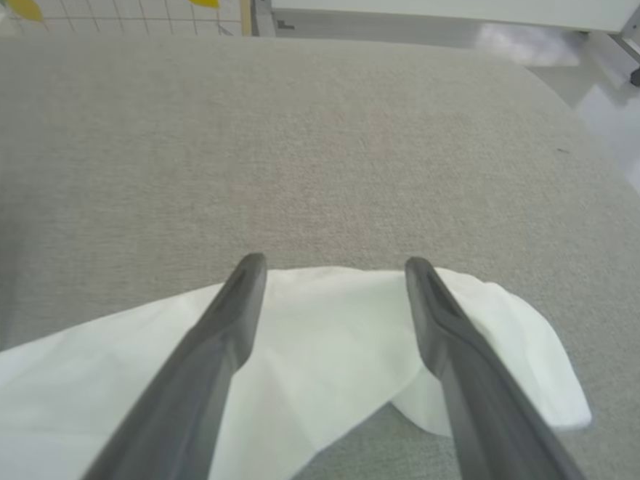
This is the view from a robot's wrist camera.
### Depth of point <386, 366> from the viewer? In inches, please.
Approximately 6.5 inches.

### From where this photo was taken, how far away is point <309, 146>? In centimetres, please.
Approximately 25.0 centimetres.

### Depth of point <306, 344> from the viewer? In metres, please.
Approximately 0.167 metres.

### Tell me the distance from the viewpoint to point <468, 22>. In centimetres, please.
Approximately 105.8 centimetres.

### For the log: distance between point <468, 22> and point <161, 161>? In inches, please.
Approximately 46.1 inches.

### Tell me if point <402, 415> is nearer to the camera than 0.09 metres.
No.

